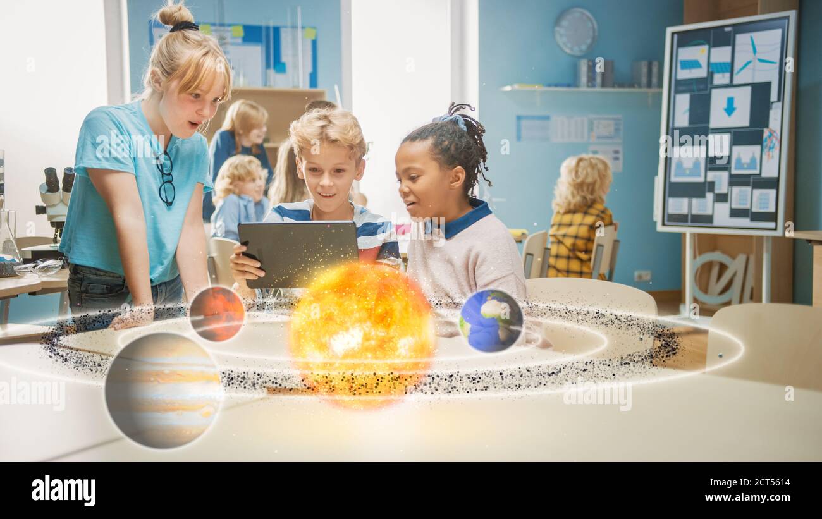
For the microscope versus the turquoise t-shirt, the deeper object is the microscope.
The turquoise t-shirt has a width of 1.3 feet.
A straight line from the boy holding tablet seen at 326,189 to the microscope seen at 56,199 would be 6.8 feet long.
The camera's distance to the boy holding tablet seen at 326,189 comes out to 6.7 feet.
